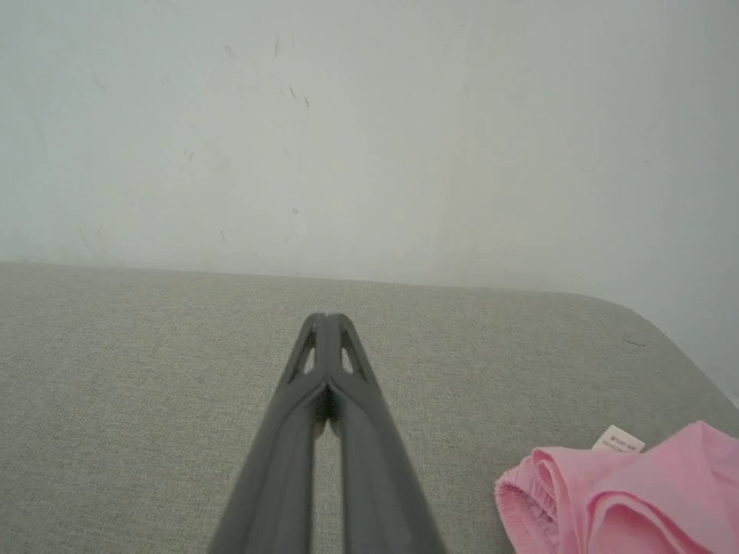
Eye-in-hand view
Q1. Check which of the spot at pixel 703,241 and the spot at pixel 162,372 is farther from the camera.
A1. spot at pixel 703,241

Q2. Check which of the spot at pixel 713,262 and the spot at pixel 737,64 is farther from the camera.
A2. spot at pixel 713,262

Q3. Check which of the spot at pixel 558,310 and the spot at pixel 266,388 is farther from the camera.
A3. spot at pixel 558,310

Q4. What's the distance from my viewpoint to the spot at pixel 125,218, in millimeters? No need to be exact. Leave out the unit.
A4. 601

